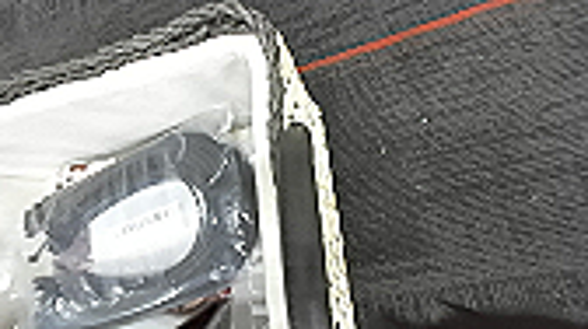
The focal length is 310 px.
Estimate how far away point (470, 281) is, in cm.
26.8
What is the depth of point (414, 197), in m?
0.29
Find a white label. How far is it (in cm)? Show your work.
Location: (145, 232)
Edges: (148, 190), (148, 274)
Apparent span = 274 - 190 = 84 px
True span ≈ 7.6 cm
Depth = focal length * true span / apparent span = 310 * 7.6 / 84 = 28.0 cm
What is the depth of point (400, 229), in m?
0.29
